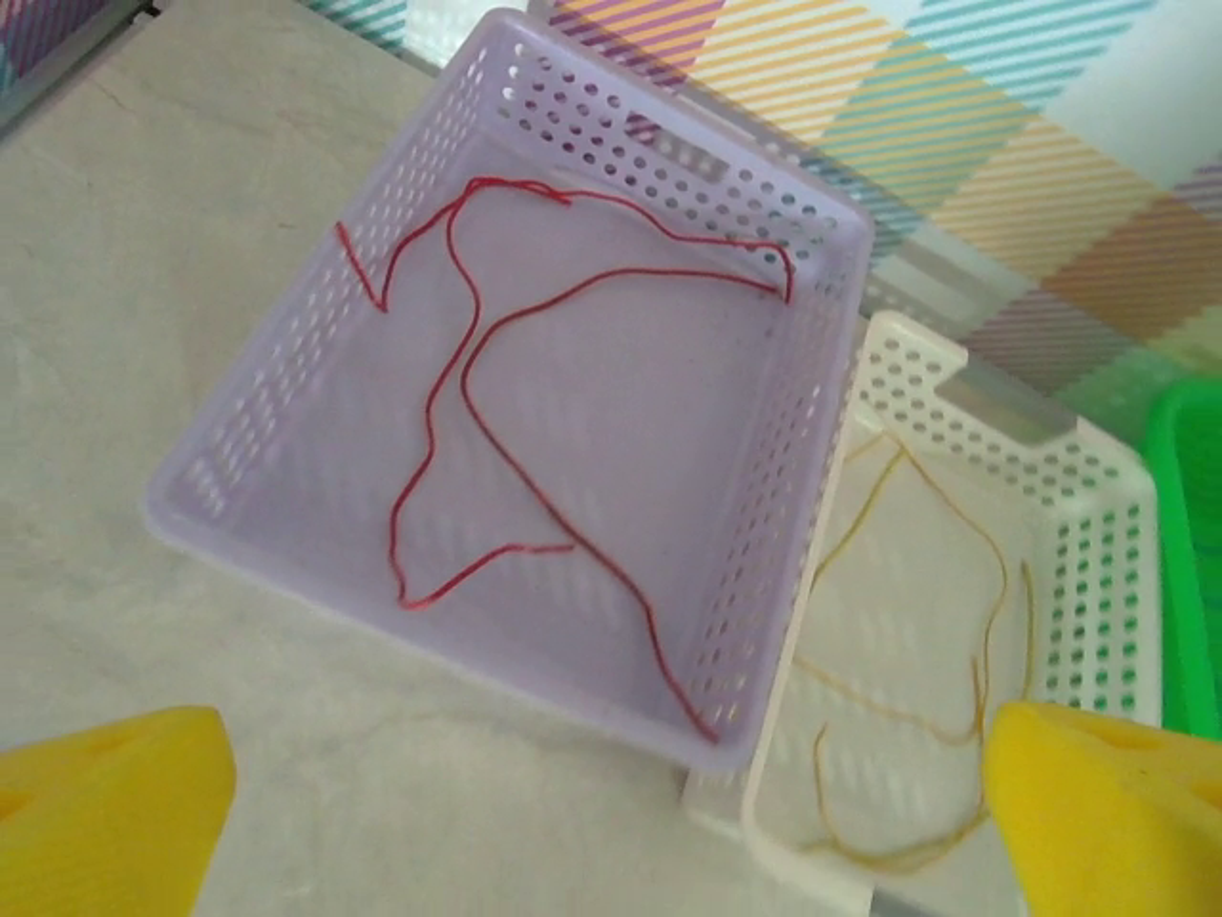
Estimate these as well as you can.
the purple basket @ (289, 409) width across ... 254 mm
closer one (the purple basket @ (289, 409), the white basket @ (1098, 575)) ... The purple basket
